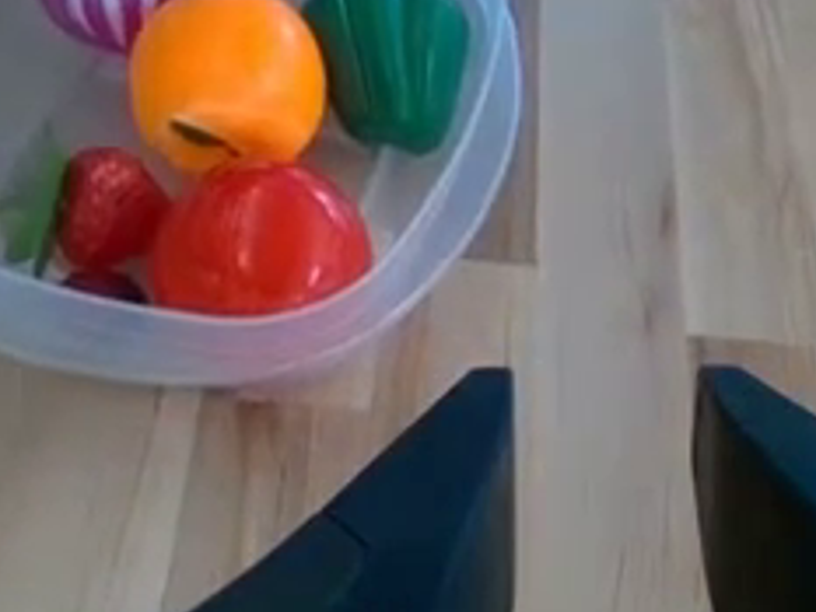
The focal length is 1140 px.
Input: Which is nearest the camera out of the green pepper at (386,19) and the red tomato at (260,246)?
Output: red tomato
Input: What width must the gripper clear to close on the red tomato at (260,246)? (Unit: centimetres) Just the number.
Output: 5.2
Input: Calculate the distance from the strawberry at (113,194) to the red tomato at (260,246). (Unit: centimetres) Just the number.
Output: 4.8
